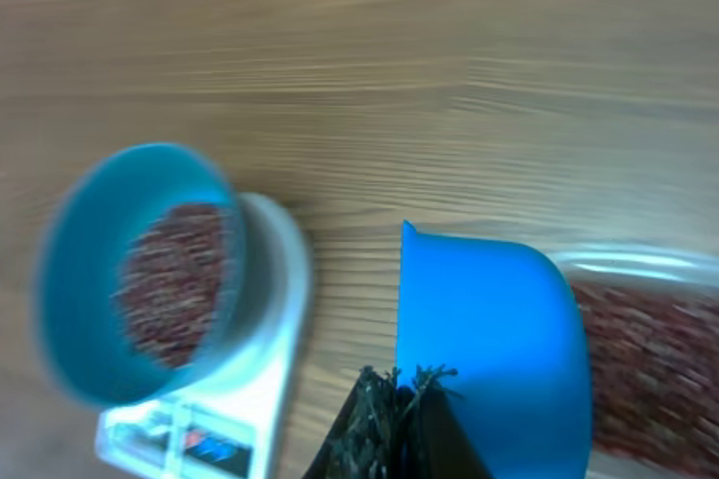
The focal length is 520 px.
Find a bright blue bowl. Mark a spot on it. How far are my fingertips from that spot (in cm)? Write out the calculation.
Where the fingertips would meet: pixel (410, 403), depth ≈ 9.5 cm
Bright blue bowl: pixel (154, 177), depth ≈ 37.3 cm
Ahead = object depth - fingertip depth = 37.3 - 9.5 = 27.8 cm
Right of the fingertips ≈ -18.5 cm
Down from the fingertips ≈ -6.0 cm
Total distance = √(ahead² + right² + down²) = √(27.8² + (-18.5)² + (-6.0)²) = 33.9 cm
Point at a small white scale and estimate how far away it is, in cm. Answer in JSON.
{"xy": [194, 439], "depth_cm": 37.6}
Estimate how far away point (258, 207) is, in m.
0.378
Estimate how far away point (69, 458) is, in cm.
43.3
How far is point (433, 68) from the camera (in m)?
0.406
